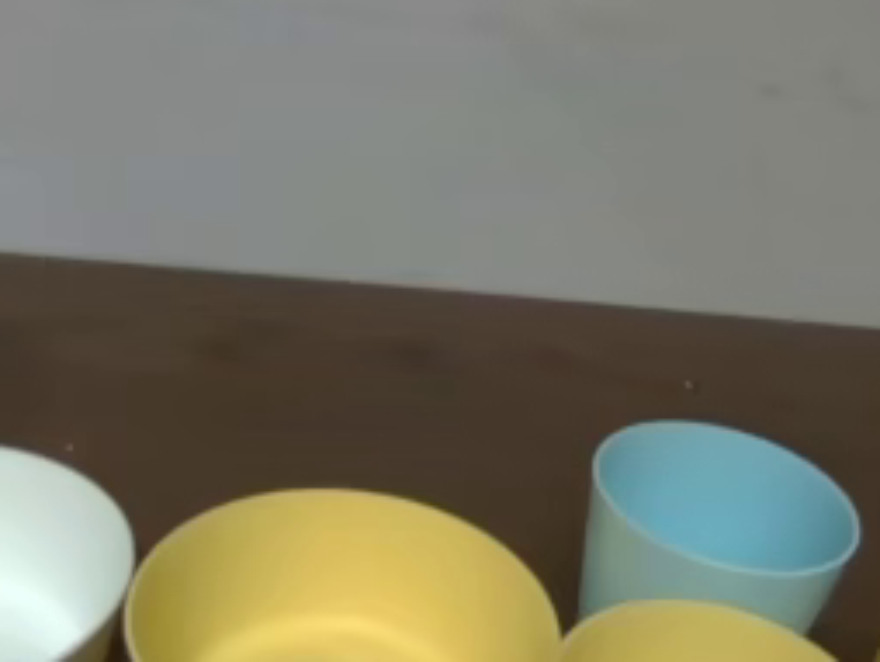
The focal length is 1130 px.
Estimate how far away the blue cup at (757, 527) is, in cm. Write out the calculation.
Real span: about 7.6 cm
Endpoints: (591, 519), (857, 532)
Span in pixels = sqrt((857 - 591)^2 + (532 - 519)^2) = 266 px
Distance = focal length * real span / span in pixels = 1130 * 7.6 / 266 = 32.3 cm
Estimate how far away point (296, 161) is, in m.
0.573
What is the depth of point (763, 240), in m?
0.619
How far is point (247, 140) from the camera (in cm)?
56.4
